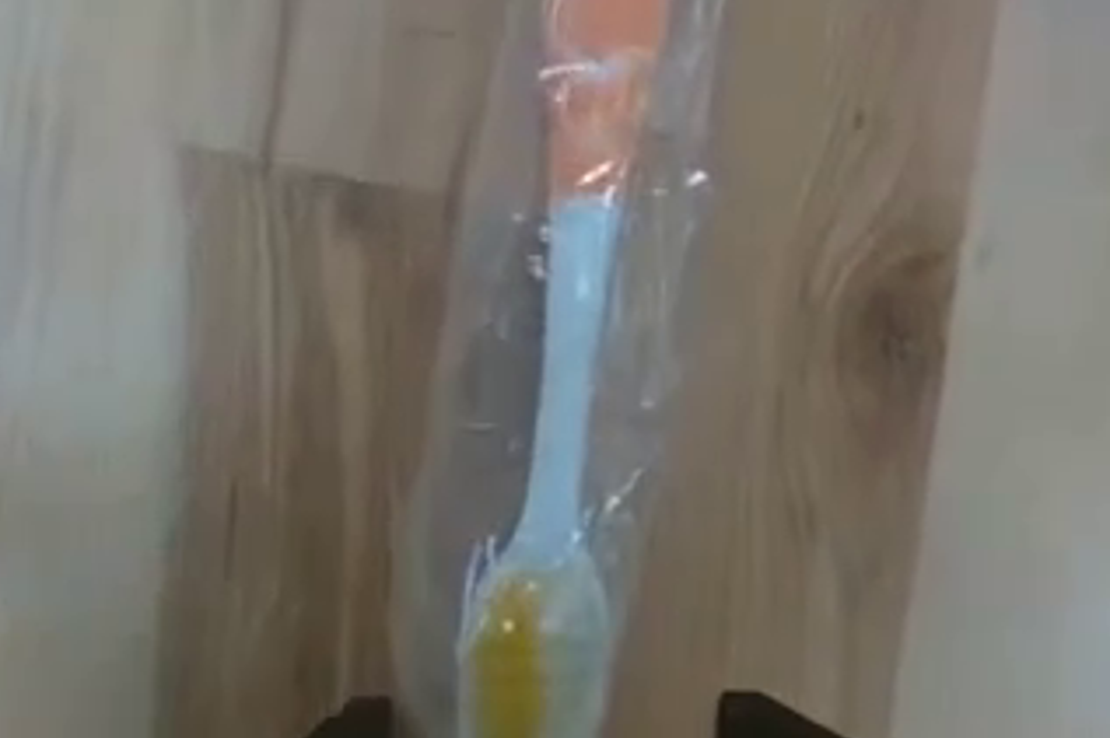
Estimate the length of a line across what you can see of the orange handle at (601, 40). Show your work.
Physical span ≈ 1.2 cm
Endpoints: (547, 40), (663, 40)
Apparent span = 663 - 547 = 116 px
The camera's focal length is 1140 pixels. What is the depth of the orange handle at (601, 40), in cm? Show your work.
Distance from the camera = focal length * physical span / apparent span = 1140 * 1.2 / 116 = 11.8 cm
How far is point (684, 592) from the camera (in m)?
0.120
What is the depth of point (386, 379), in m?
0.113
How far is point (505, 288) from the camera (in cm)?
11.5
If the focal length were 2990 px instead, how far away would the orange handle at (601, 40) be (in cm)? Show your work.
Distance from the camera = focal length * physical span / apparent span = 2990 * 1.2 / 116 = 30.9 cm
